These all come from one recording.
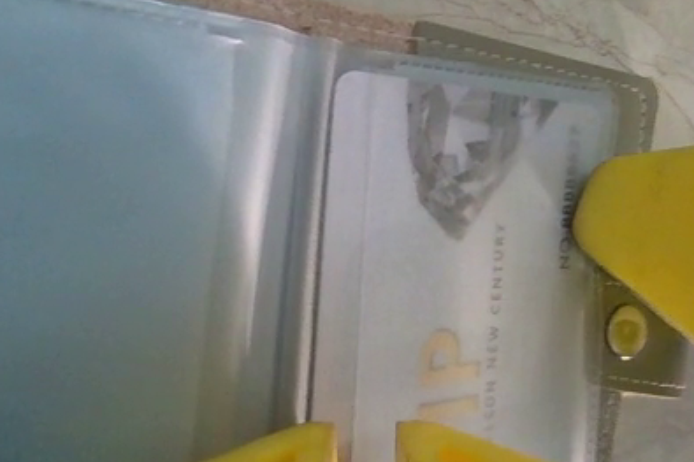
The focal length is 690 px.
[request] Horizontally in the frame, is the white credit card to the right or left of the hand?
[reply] right
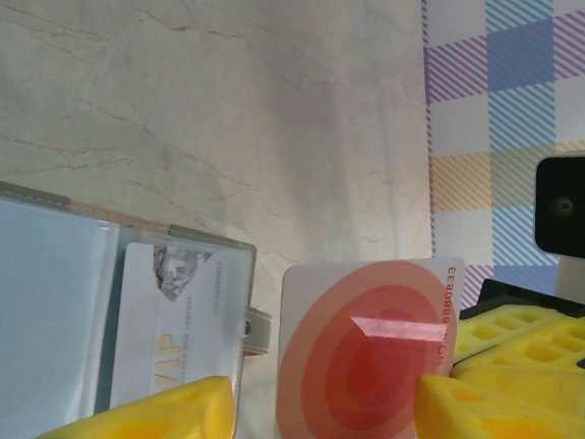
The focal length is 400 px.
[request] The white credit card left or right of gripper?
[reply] left
